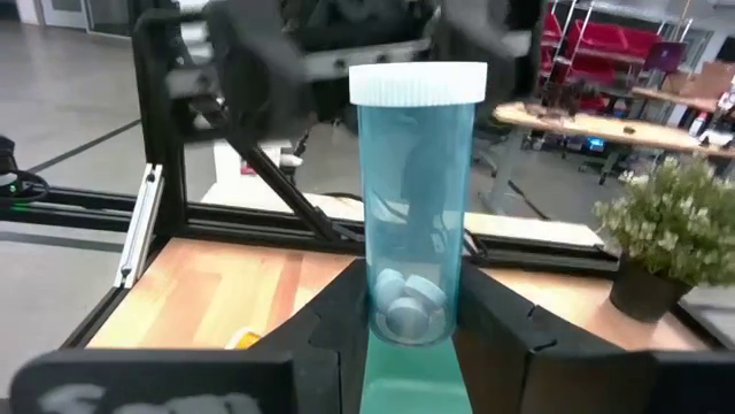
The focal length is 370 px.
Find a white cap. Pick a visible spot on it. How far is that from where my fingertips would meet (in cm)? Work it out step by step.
Where the fingertips would meet: at (405, 272), depth ≈ 10.9 cm
White cap: at (417, 84), depth ≈ 6.3 cm
Forward = object depth - fingertip depth = 6.3 - 10.9 = -4.6 cm
Right of the fingertips ≈ -0.2 cm
Down from the fingertips ≈ -4.0 cm
Straight-line distance = √(forward² + right² + down²) = √((-4.6)² + (-0.2)² + (-4.0)²) = 6.1 cm
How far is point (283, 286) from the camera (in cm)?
45.8
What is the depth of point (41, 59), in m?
4.11
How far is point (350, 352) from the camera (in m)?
0.07
